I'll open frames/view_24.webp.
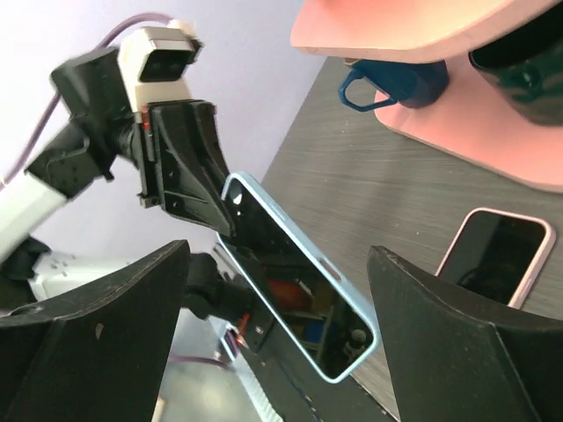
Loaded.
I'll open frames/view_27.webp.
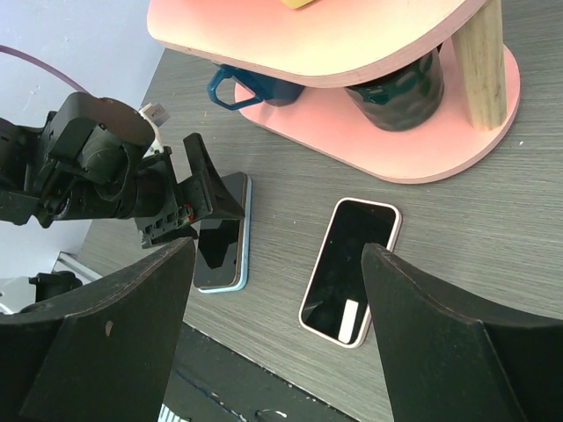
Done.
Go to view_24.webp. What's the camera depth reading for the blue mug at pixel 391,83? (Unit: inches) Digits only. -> 15.3
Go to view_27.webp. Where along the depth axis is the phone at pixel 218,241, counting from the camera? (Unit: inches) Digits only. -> 18.4
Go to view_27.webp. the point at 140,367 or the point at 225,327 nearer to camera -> point at 140,367
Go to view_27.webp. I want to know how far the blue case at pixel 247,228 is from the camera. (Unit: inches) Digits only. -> 18.1
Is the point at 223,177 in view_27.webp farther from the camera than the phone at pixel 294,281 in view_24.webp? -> Yes
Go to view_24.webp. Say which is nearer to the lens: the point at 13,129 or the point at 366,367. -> point at 366,367
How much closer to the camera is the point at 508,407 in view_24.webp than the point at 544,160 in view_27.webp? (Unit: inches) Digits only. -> 9.4
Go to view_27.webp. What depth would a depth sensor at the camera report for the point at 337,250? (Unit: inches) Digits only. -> 14.6
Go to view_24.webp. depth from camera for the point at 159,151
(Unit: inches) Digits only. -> 11.8
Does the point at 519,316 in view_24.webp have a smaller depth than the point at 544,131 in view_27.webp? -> Yes
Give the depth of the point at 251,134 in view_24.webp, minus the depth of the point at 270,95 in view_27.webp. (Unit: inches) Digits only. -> 16.9
